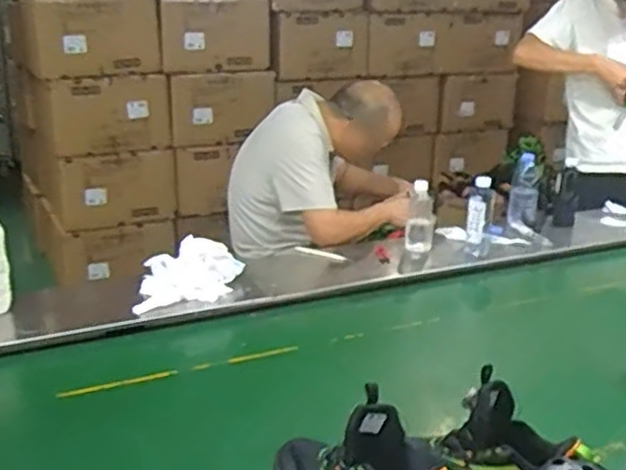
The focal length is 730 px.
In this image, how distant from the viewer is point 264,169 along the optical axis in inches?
71.65

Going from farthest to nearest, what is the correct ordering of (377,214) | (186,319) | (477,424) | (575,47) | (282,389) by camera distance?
(575,47)
(377,214)
(186,319)
(282,389)
(477,424)

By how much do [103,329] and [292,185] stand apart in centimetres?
73.5

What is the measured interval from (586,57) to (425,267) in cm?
92.4

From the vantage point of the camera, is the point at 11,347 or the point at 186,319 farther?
the point at 186,319

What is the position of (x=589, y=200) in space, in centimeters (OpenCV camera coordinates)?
(75.5, -9.3, 202.3)

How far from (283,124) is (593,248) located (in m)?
0.820

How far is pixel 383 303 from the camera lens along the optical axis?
1.472 meters

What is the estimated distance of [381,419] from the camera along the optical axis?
2.708 feet

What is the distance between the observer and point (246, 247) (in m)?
1.991

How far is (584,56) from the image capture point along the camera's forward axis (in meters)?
2.107

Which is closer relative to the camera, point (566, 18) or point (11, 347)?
point (11, 347)

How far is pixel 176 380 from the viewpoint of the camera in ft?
3.686

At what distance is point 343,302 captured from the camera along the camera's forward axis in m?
1.452

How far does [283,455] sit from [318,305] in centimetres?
55.4

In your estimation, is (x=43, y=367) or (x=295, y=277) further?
(x=295, y=277)

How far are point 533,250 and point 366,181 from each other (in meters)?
0.716

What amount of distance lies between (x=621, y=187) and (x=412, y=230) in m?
0.766

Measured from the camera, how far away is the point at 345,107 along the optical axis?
6.085 feet

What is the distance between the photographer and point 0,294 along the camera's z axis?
125.8cm

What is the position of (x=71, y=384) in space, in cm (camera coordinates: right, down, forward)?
(-37.5, 23.2, 111.2)

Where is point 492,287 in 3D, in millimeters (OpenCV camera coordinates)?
(387, 114, 1586)

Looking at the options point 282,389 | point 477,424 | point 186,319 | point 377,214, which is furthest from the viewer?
point 377,214
